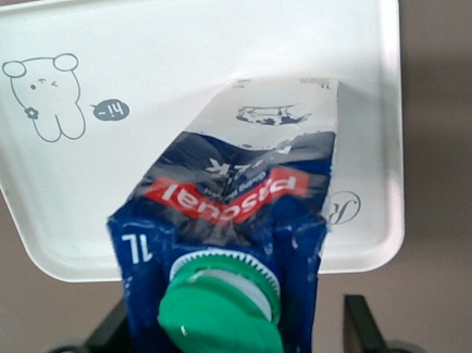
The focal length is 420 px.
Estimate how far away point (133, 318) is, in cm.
11.7
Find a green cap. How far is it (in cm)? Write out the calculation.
Location: (221, 303)
Edge pixels: (159, 314), (278, 314)
Apparent span = 278 - 159 = 119 px
Real span ≈ 3.1 cm
Depth = focal length × real span / apparent span = 420 × 3.1 / 119 = 10.9 cm
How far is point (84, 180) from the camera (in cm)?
33.2
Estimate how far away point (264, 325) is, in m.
0.10
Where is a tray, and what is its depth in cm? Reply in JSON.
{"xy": [124, 64], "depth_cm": 29.2}
